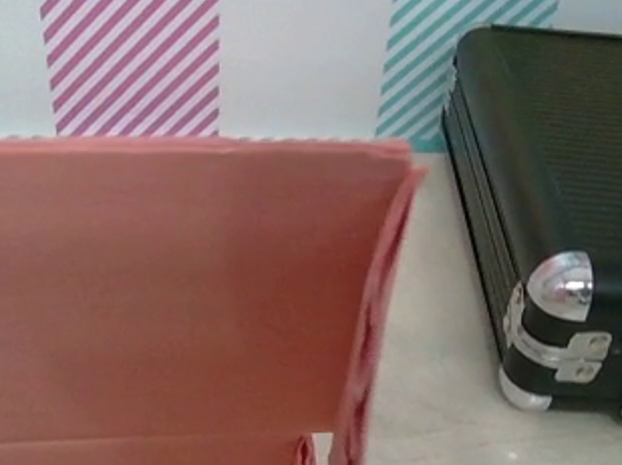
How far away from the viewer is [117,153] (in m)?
0.079

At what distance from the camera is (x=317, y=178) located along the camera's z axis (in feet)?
0.273

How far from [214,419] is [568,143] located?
23.6 centimetres

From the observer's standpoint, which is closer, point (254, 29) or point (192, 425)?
point (192, 425)

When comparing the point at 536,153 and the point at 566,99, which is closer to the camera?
the point at 536,153

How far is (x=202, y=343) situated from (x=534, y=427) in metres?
0.210

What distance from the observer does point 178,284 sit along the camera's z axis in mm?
89

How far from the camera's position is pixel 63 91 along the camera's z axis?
16.41 inches

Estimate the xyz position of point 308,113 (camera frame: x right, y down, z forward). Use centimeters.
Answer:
(-0.1, -6.4, 44.2)

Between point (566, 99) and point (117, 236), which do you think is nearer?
point (117, 236)

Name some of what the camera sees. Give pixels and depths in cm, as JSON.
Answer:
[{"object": "broad panel", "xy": [3, 345], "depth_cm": 9.0}]

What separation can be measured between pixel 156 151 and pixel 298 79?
357 mm

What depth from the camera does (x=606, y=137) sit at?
1.022 ft

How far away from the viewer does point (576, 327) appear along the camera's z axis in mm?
244

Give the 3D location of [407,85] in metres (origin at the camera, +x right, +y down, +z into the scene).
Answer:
(0.052, -0.079, 0.438)

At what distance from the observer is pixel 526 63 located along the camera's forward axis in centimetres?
36.1

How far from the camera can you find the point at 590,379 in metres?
0.258

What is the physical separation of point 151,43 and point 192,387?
33.6cm
